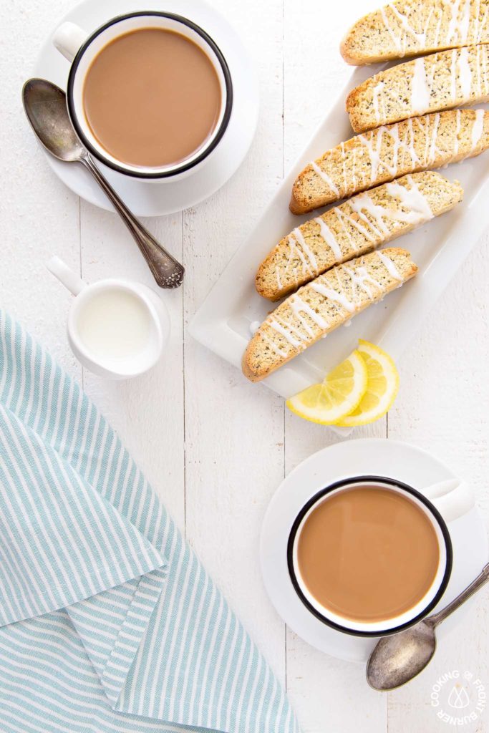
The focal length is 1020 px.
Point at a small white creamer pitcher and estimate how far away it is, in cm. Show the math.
Position in the image: (114, 324)
Endpoints: (49, 261), (155, 363)
Size in the image = √((155 − 49)² + (363 − 261)²) = 147 px
Physical size ≈ 8.4 cm
Distance = focal length × physical size ÷ size in the image = 1020 × 8.4 ÷ 147 = 58.3 cm
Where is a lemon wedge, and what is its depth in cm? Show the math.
Position in the image: (374, 387)
Endpoints: (364, 424), (384, 351)
Size in the image = √((384 − 364)² + (424 − 351)²) = 76 px
Physical size ≈ 4.4 cm
Distance = focal length × physical size ÷ size in the image = 1020 × 4.4 ÷ 76 = 59.1 cm
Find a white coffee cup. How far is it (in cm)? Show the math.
Position in the image: (438, 516)
Endpoints: (308, 608), (469, 487)
Size in the image = √((469 − 308)² + (608 − 487)²) = 201 px
Physical size ≈ 11.4 cm
Distance = focal length × physical size ÷ size in the image = 1020 × 11.4 ÷ 201 = 57.9 cm
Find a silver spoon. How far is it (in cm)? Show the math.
Position in the image: (73, 152)
Endpoints: (25, 84), (177, 286)
Size in the image = √((177 − 25)² + (286 − 84)²) = 253 px
Physical size ≈ 14.7 cm
Distance = focal length × physical size ÷ size in the image = 1020 × 14.7 ÷ 253 = 59.3 cm
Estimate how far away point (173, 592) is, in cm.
61.6
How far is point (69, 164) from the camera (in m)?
0.594
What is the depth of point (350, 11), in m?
0.606
